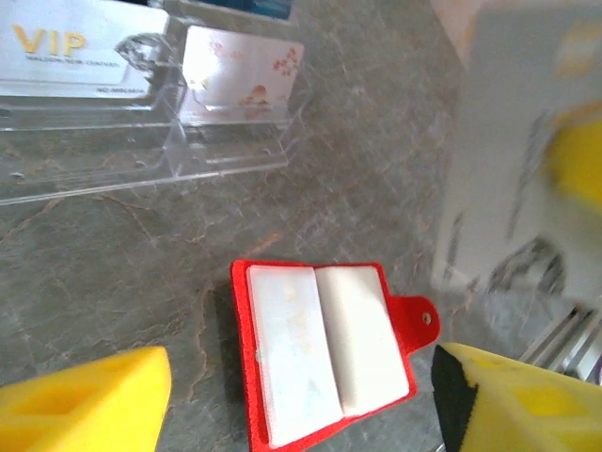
Reaching the pale silvery credit card at (66, 47) means the fingers travel 108 millimetres left, 73 millimetres up and 115 millimetres forward.
